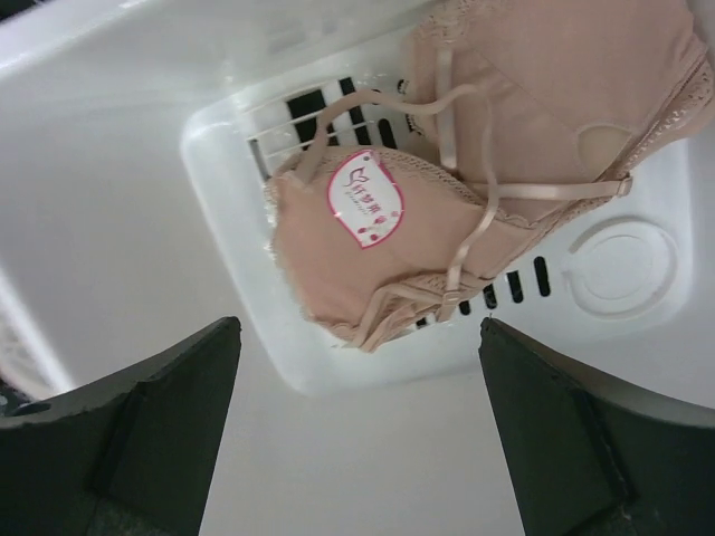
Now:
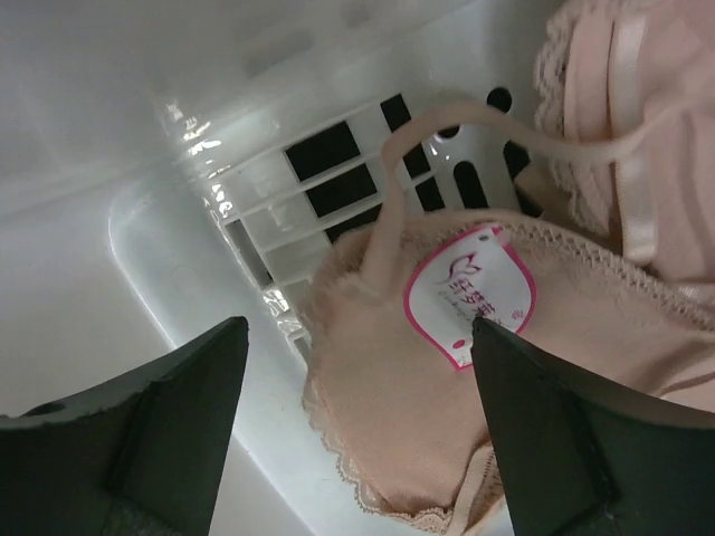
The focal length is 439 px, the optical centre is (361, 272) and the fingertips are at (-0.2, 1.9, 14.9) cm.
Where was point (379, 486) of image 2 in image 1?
[314, 308]
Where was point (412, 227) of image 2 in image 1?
[329, 151]
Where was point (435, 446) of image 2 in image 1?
[349, 289]
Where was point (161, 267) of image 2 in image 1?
[206, 162]
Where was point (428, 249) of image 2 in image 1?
[337, 164]
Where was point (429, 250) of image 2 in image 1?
[337, 165]
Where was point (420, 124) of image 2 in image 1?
[356, 94]
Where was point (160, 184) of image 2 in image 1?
[213, 112]
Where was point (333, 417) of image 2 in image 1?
[288, 261]
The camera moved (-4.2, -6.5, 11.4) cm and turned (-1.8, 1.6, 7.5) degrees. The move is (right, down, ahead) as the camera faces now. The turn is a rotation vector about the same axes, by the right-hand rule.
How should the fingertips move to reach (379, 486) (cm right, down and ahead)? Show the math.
Same point in image 1: (314, 308)
Lens distortion: small
Corrected for the turn = (314, 308) rotated by (1.8, -1.6, -7.5) degrees = (306, 301)
Disparity in y = 301 - 486 = -185 px
Pixels from centre = 301 - 272 = 29 px
Depth = (focal length · move down - pixels from centre · move ahead) / disparity = (439 · (-6.5) - 29 · 11.4) / (-185) = (-2853.5 - 330.6) / (-185) = -3184.1 / (-185) = 17.2 cm
Right of the camera = (x - centre x) · depth / focal length = (379 - 361) · 17.2 / 439 = 0.7 cm
Down from the camera = (y - centre y) · depth / focal length = (486 - 272) · 17.2 / 439 = 8.4 cm
From the fingertips = (right, down, depth) - fingertips = (0.7, 8.4, 17.2) - (-0.2, 1.9, 14.9) = (0.9, 6.5, 2.3) cm
Between the fingers? no
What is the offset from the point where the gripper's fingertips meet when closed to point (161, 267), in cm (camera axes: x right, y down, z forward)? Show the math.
Same point in image 1: (206, 162)
Lens distortion: small
Corrected for the turn = (206, 162) rotated by (1.8, -1.6, -7.5) degrees = (177, 168)
Disparity in y = 168 - 267 = -99 px
Pixels from centre = 168 - 272 = -104 px
Depth = (focal length · move down - pixels from centre · move ahead) / disparity = (439 · (-6.5) - (-104) · 11.4) / (-99) = (-2853.5 - (-1185.6)) / (-99) = -1667.9 / (-99) = 16.8 cm
Right of the camera = (x - centre x) · depth / focal length = (161 - 361) · 16.8 / 439 = -7.7 cm
Down from the camera = (y - centre y) · depth / focal length = (267 - 272) · 16.8 / 439 = -0.2 cm
From the fingertips = (right, down, depth) - fingertips = (-7.7, -0.2, 16.8) - (-0.2, 1.9, 14.9) = (-7.5, -2.1, 1.9) cm
Between the fingers? no
